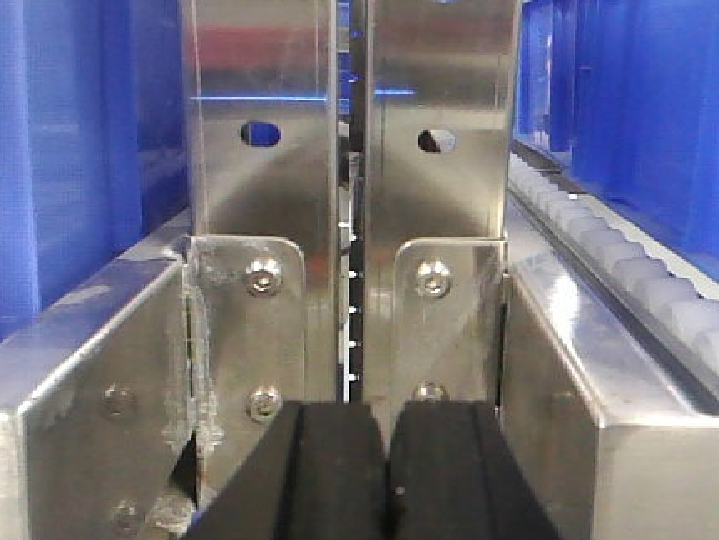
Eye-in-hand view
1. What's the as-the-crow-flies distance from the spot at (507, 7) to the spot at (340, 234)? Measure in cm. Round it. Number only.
9
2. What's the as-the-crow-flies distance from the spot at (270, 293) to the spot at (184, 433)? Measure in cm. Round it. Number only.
6
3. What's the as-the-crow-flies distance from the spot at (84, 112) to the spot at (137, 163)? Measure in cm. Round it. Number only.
4
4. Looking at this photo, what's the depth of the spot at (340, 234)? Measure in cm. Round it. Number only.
28
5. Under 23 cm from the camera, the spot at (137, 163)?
no
